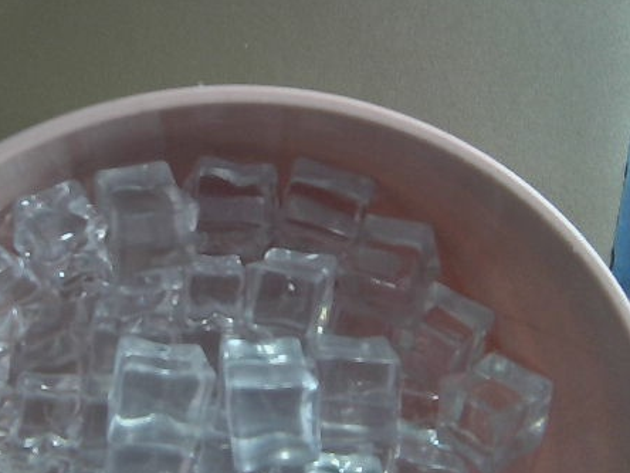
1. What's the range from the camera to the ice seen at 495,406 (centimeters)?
~18.1 centimeters
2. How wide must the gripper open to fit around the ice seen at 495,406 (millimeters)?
~30 millimeters
